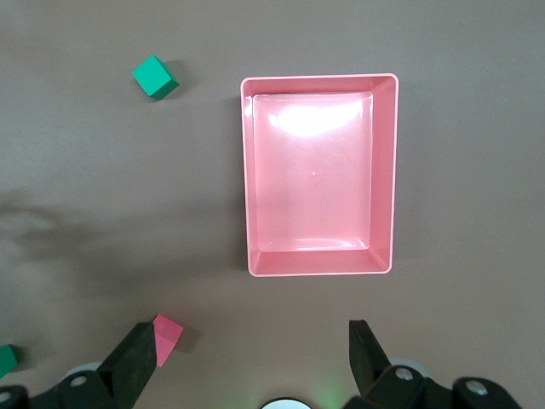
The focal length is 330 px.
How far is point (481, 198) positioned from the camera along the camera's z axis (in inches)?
24.66

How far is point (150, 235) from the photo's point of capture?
65.2 centimetres

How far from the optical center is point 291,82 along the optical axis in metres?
0.52

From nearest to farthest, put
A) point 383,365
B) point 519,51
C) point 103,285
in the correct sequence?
1. point 383,365
2. point 519,51
3. point 103,285

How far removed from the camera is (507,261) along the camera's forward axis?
650 millimetres

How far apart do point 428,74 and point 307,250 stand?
391 millimetres

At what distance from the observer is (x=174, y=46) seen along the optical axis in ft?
1.91

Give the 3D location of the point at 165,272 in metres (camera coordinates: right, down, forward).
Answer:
(-0.221, 0.135, 0.667)

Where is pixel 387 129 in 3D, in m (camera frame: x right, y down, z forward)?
(0.186, -0.126, 0.544)

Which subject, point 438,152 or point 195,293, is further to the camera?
point 195,293

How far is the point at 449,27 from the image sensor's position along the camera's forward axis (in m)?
0.57

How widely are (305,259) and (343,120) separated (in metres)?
0.27

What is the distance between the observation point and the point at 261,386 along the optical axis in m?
0.71

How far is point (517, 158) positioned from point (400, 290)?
13.13 inches

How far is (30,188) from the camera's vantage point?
637mm

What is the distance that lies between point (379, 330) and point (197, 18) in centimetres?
69.6

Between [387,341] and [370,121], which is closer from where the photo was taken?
[370,121]
